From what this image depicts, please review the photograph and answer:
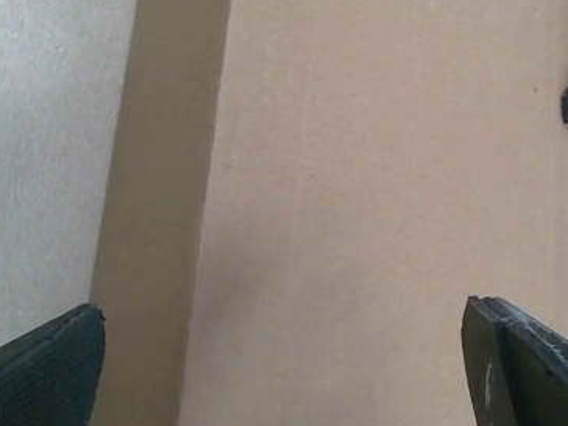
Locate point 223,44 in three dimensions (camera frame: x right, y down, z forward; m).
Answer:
(-0.015, -0.043, 0.171)

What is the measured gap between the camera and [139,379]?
0.164 m

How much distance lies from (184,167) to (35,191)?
0.176 ft

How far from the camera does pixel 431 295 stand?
22.5 centimetres

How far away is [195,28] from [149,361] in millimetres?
89

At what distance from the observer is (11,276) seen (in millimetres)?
193

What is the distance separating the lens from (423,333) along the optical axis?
22.1 centimetres

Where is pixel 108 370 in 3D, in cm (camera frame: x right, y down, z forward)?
(-4.4, 4.0, 17.4)

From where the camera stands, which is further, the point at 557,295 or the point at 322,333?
the point at 557,295

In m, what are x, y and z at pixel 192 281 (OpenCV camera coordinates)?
(-0.021, 0.016, 0.159)

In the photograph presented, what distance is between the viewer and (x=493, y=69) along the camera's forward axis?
26.4 cm

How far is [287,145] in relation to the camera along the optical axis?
18.3 cm

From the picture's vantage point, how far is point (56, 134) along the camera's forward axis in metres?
0.204

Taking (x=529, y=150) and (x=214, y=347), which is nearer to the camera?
(x=214, y=347)

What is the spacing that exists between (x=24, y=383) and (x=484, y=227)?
0.184 meters

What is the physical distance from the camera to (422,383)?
0.217 m

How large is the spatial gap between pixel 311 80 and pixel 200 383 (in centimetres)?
8.8

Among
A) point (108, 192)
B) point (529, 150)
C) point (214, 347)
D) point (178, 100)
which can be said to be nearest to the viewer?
point (214, 347)

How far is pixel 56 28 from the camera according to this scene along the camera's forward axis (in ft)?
0.675

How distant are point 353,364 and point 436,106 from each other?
9.6 cm

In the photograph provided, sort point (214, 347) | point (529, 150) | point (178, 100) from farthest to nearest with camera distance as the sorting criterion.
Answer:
1. point (529, 150)
2. point (178, 100)
3. point (214, 347)
